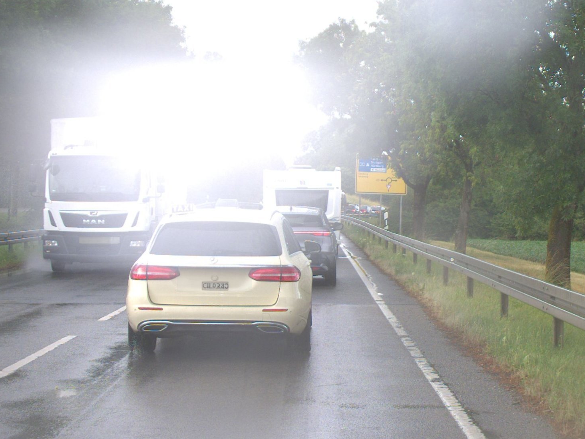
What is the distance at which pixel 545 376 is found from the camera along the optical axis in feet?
37.5

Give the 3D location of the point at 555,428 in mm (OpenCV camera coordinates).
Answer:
(1795, 1414, 9297)

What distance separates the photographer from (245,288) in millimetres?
12780

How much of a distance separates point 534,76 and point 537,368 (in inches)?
616

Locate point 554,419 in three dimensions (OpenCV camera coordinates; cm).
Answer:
(183, 139, 952)

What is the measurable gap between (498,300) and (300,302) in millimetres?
7400

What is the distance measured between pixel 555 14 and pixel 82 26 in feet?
111

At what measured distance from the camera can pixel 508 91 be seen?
30.6m

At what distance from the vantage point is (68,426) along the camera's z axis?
941cm

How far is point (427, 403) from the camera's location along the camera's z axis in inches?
416

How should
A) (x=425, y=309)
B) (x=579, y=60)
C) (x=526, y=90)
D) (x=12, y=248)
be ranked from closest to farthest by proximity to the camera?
(x=425, y=309)
(x=526, y=90)
(x=579, y=60)
(x=12, y=248)

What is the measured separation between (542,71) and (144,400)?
57.5 ft

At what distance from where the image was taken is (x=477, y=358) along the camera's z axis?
44.6 feet

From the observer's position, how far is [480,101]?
30.2 metres

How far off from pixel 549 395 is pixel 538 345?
9.90 ft

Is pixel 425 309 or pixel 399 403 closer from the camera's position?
pixel 399 403

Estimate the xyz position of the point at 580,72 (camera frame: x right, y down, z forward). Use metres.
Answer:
(6.14, -3.11, 29.12)

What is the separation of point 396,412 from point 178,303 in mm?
3482

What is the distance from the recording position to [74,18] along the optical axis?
5887 cm

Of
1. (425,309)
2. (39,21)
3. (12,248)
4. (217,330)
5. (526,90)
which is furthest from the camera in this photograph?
(39,21)

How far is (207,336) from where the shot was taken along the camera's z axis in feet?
42.1

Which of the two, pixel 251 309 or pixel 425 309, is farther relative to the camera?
pixel 425 309

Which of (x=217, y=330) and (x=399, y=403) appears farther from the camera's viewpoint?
(x=217, y=330)
